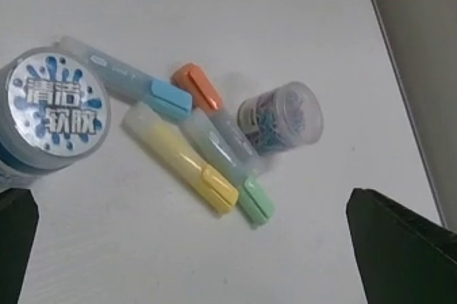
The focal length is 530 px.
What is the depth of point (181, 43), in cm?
45.9
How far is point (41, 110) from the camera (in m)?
0.271
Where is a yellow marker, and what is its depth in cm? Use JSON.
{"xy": [142, 120], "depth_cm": 39.7}
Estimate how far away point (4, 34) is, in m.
0.344
